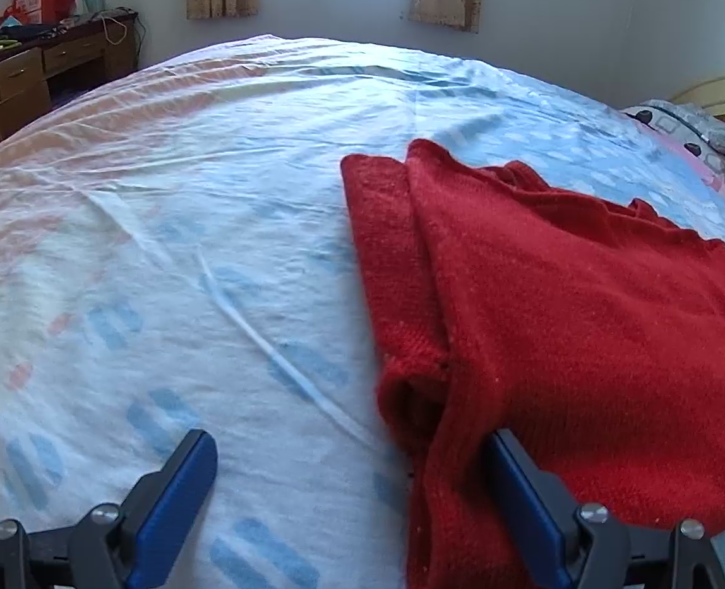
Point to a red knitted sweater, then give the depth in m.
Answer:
(596, 329), 0.130 m

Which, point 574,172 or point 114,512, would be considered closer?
point 114,512

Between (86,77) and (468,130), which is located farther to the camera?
(86,77)

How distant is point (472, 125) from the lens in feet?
1.280

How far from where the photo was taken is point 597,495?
87mm

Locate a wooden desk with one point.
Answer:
(34,71)

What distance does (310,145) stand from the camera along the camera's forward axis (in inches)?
11.65

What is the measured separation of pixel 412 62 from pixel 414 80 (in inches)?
9.59

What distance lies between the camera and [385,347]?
115 mm

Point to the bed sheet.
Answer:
(168, 278)

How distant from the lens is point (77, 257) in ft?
0.538

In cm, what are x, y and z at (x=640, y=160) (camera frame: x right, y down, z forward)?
(46.6, -23.6, 49.7)

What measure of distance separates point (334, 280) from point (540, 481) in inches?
4.77

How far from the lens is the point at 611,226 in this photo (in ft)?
0.739

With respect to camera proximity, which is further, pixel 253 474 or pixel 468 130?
pixel 468 130

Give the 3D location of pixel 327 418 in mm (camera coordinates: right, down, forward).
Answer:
(-11, 40, 121)

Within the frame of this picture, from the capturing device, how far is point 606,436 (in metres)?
0.100

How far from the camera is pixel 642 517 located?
7.9 centimetres

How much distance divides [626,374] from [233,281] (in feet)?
0.539

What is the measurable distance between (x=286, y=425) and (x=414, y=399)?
0.043m
